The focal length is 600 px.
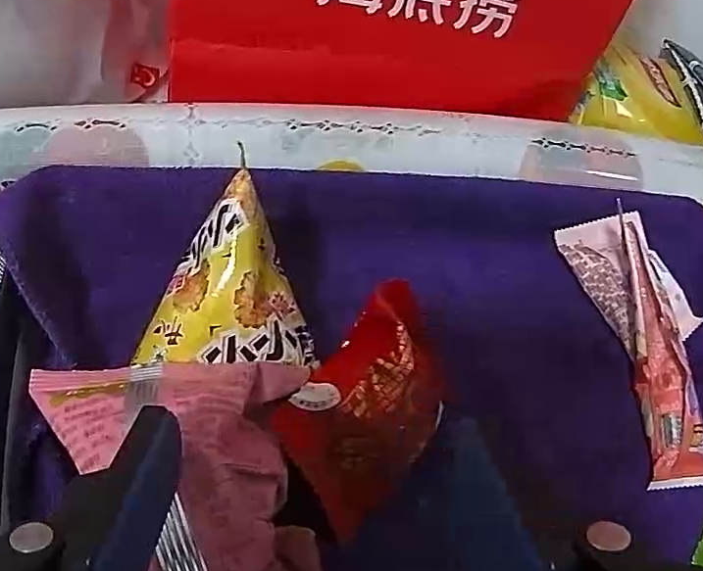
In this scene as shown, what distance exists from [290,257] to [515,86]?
0.507ft

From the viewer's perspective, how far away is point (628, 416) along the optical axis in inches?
8.90

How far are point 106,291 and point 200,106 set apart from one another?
8.4 cm

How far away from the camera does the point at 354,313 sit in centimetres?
22.9

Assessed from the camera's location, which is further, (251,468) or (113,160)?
(113,160)

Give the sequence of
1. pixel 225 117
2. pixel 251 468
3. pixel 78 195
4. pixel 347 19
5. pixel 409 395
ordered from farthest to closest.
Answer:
pixel 347 19, pixel 225 117, pixel 78 195, pixel 409 395, pixel 251 468

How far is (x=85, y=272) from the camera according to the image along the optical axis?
0.653 ft

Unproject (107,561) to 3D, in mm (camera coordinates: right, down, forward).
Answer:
(-32, 38, 71)

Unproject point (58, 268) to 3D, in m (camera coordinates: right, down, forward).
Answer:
(-0.099, -0.005, 0.187)

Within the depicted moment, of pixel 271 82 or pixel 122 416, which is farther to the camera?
pixel 271 82

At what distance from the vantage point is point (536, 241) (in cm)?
27.2

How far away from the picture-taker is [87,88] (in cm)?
25.6

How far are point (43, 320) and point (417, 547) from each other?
5.33 inches

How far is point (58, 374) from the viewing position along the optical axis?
0.511 ft

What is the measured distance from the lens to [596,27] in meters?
0.272

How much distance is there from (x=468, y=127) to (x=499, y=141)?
1.6 cm

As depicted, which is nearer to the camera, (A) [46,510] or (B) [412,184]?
(A) [46,510]

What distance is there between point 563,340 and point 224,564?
0.585 ft

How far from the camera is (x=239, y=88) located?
0.275 metres

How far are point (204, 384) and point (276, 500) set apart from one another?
0.033 m

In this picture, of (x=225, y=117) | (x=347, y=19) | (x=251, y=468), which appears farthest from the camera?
(x=347, y=19)

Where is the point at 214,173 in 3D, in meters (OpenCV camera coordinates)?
(-0.051, -0.042, 0.220)

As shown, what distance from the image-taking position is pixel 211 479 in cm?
12.2
